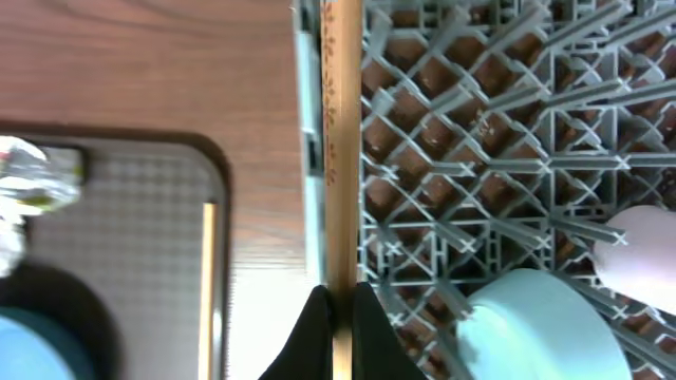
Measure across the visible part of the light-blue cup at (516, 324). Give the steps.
Real size ≈ 10.1 cm
Edges: (457, 324), (607, 324)
Apparent size = 607 - 457 = 150 px
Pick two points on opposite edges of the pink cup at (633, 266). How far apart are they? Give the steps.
Real size ≈ 7.1 cm
Edges: (633, 207), (633, 299)
Apparent size = 299 - 207 = 92 px
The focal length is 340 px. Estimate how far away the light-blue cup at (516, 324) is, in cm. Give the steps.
Distance from the camera = focal length * real size / apparent size = 340 * 10.1 / 150 = 22.9 cm
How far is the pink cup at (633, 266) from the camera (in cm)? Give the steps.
Distance from the camera = focal length * real size / apparent size = 340 * 7.1 / 92 = 26.2 cm
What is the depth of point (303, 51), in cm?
22.6
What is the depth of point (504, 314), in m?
0.230
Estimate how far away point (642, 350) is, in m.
0.311
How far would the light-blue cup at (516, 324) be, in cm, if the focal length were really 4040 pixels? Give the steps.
Distance from the camera = focal length * real size / apparent size = 4040 * 10.1 / 150 = 272.0 cm
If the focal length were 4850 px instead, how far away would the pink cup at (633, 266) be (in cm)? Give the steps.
Distance from the camera = focal length * real size / apparent size = 4850 * 7.1 / 92 = 374.3 cm
